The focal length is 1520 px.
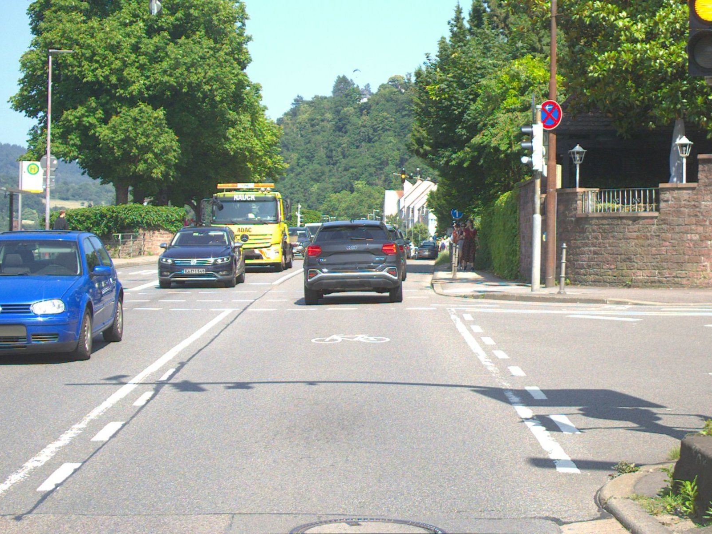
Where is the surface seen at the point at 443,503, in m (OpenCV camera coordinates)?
(0.48, 1.28, 8.32)

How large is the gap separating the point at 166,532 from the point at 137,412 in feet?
14.5

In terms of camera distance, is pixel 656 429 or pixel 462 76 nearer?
pixel 656 429

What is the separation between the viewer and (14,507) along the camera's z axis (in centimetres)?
809

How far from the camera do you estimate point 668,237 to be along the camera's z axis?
29.1 m

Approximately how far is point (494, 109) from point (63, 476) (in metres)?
38.9

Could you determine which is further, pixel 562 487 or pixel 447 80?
pixel 447 80

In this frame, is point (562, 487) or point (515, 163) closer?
point (562, 487)

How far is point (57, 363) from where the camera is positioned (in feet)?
52.4

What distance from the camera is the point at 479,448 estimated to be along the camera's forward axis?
33.5 feet

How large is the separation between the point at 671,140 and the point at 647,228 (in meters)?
6.90

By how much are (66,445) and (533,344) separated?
8596mm

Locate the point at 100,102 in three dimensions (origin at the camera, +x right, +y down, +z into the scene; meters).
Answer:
(-13.19, -8.43, 78.84)

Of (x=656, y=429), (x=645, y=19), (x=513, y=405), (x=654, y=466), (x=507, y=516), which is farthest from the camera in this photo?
(x=645, y=19)

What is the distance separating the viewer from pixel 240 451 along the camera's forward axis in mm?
10144

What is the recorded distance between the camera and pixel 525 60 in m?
45.8

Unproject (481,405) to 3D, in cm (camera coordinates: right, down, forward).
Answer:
(102, 112, 1235)

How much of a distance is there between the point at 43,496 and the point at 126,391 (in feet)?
16.3

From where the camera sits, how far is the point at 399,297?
2750 cm

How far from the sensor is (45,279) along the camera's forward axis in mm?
16885

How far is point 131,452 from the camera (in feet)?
33.1

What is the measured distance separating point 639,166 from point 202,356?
2397 centimetres

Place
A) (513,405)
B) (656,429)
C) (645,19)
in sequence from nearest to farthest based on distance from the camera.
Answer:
(656,429)
(513,405)
(645,19)
